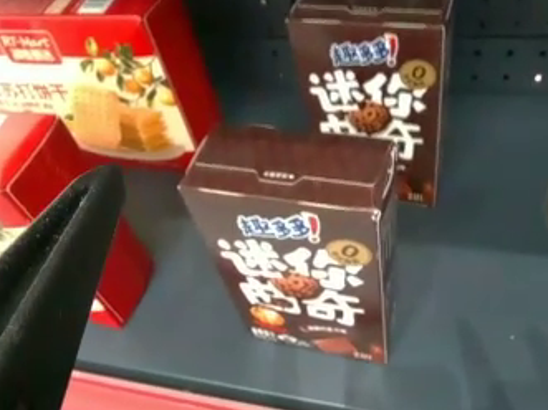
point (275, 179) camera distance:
23.0 cm
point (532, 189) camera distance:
39.3 cm
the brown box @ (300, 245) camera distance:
24.5 cm
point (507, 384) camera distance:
30.7 cm
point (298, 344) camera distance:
34.0 cm
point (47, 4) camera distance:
37.2 cm
